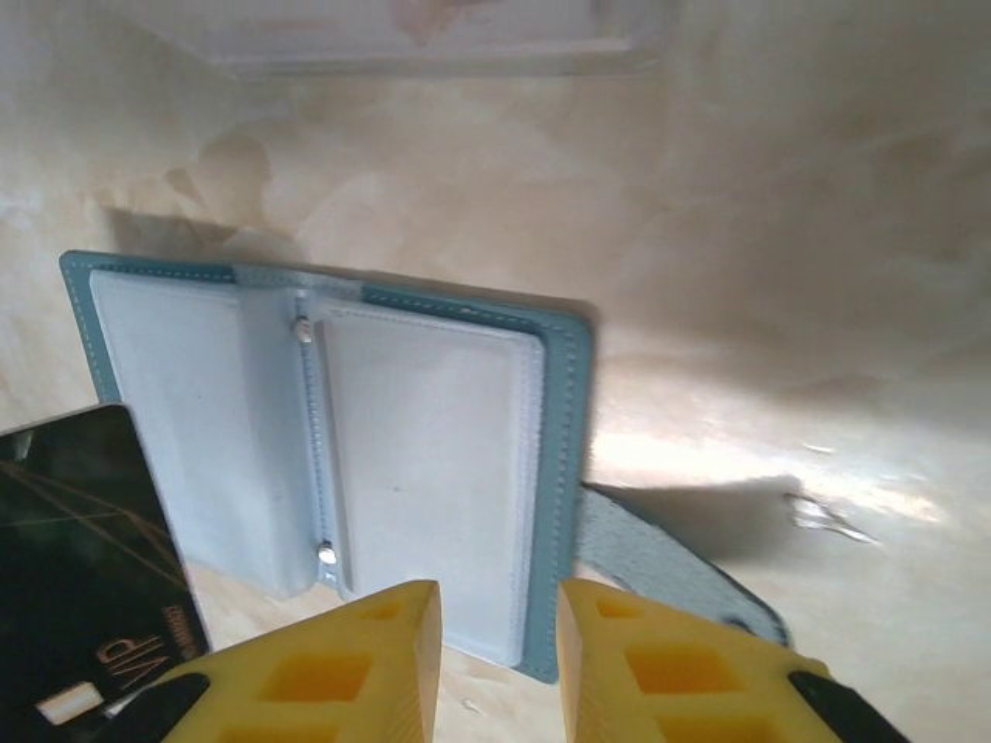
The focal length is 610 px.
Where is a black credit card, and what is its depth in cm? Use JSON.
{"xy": [98, 607], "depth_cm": 11.7}
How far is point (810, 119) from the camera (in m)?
0.098
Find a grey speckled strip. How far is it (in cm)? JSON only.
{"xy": [630, 550], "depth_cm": 13.7}
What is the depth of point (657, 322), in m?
0.121
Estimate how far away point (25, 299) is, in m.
0.225
